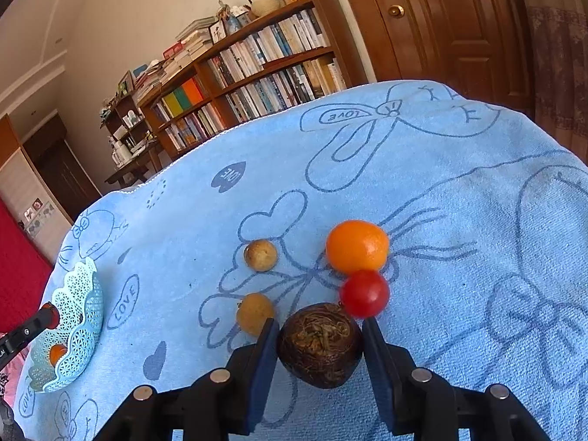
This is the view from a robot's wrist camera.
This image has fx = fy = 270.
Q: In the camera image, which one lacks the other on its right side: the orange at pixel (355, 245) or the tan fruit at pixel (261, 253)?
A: The orange.
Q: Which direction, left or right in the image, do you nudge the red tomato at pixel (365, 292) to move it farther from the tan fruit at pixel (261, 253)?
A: Right.
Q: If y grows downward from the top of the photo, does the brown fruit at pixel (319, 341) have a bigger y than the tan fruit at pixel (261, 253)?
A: Yes.
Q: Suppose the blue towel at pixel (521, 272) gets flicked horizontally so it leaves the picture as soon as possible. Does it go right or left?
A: Right.
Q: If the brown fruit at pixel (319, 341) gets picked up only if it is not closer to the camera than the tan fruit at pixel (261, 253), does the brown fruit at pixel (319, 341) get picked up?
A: No.
